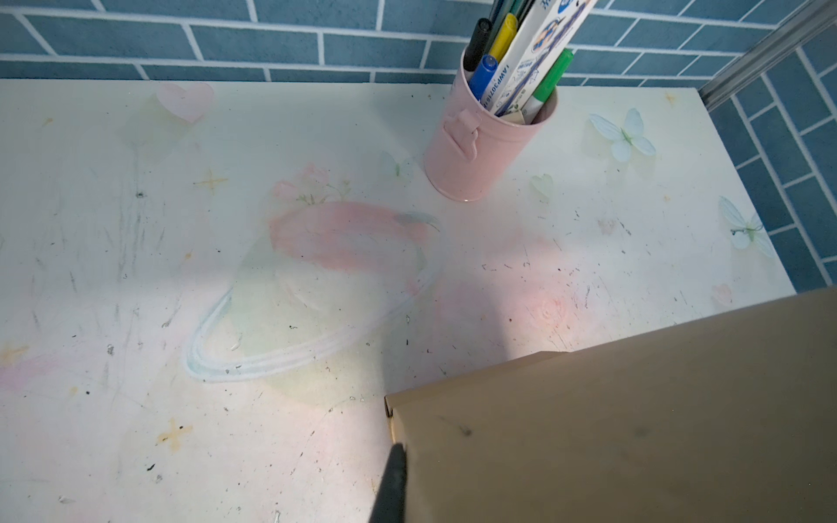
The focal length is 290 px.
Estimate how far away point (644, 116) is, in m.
0.48
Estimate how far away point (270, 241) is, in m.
0.30
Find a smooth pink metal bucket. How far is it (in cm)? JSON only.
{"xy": [475, 146], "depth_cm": 27.5}
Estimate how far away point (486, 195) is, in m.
0.37
